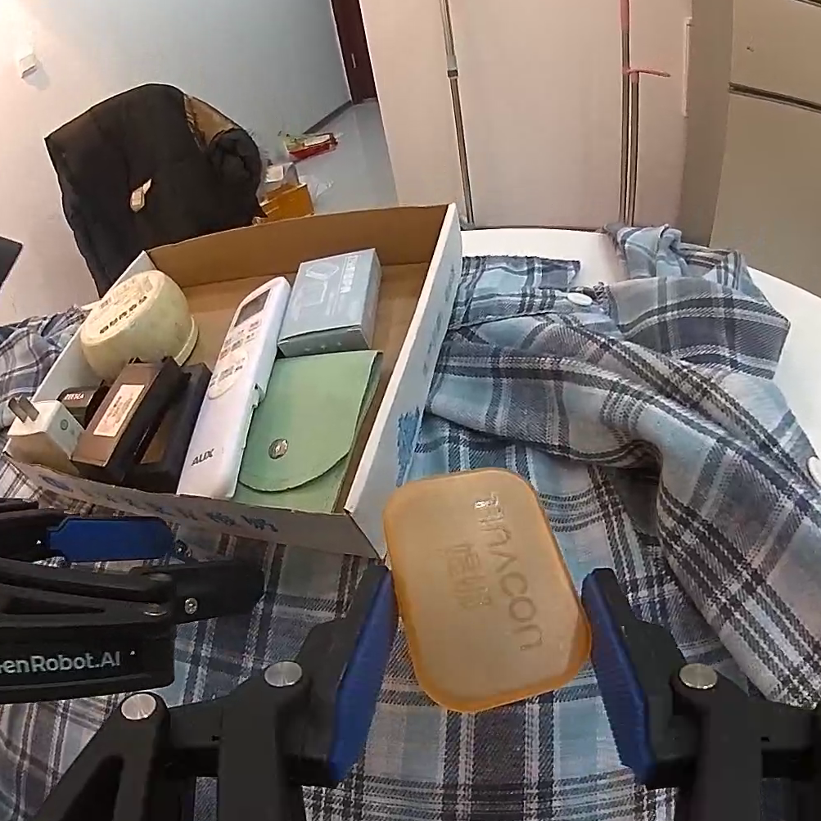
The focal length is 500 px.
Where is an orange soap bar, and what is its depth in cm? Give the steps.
Pixel: (483, 592)
Endpoints: (398, 610), (565, 563)
Size in pixels = √((565 − 398)² + (610 − 563)²) = 173 px
True size ≈ 4.1 cm
Depth = focal length × true size / size in pixels = 500 × 4.1 / 173 = 11.8 cm
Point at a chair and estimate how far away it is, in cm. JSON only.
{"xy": [151, 166], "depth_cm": 100.0}
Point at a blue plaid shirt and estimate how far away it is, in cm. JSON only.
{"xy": [689, 427], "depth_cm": 14.7}
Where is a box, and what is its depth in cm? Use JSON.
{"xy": [422, 379], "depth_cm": 20.9}
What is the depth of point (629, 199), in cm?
122.8
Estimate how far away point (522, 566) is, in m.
0.12
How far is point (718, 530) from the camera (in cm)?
14.6
